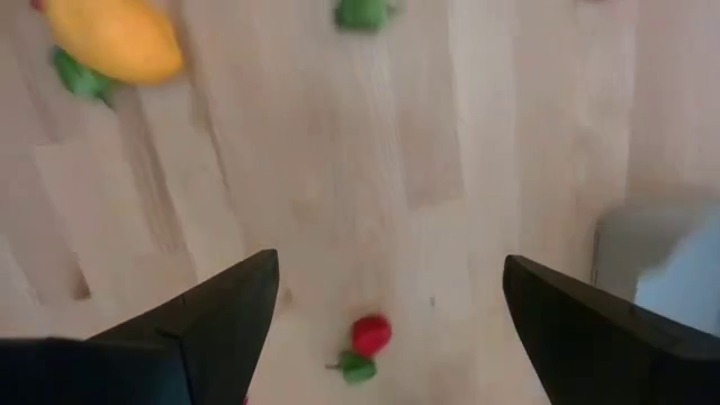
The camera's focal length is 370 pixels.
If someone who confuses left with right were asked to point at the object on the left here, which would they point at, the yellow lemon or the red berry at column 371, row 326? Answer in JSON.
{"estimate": "the red berry"}
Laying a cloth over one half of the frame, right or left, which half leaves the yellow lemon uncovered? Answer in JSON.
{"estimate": "right"}
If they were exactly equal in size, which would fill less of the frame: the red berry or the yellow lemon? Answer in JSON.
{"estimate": "the red berry"}
